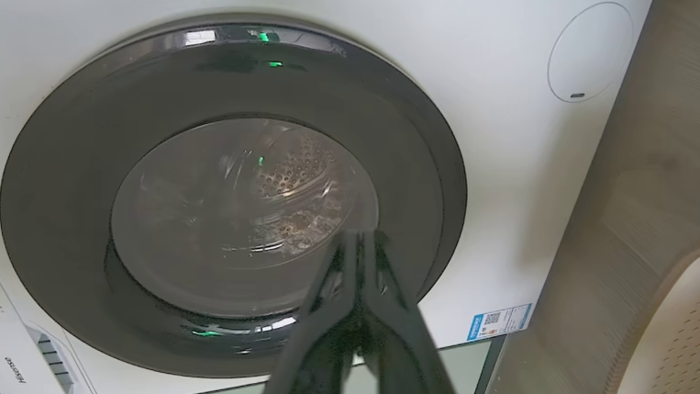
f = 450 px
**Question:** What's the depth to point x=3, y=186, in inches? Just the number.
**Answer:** 16.9

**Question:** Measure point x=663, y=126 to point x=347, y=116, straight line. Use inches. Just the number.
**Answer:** 15.7

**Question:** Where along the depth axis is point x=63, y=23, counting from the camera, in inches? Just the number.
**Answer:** 15.2

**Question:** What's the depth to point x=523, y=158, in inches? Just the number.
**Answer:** 21.2

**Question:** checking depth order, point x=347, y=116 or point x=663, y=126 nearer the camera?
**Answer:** point x=347, y=116

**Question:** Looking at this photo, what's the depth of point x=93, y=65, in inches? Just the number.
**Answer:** 15.1

